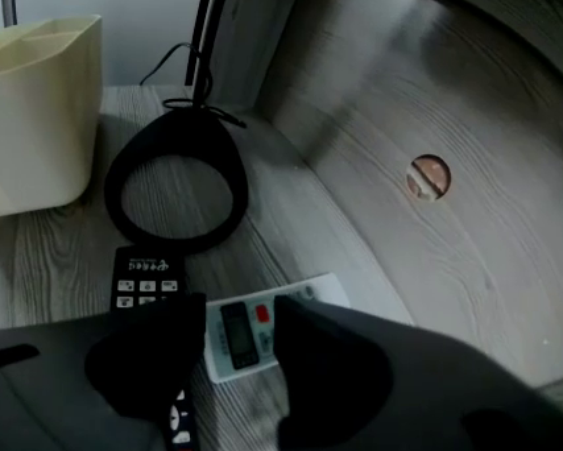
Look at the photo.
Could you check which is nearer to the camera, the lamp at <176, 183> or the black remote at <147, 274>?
That would be the black remote.
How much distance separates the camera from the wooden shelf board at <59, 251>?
Depth: 97 mm.
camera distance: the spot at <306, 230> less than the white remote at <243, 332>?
no
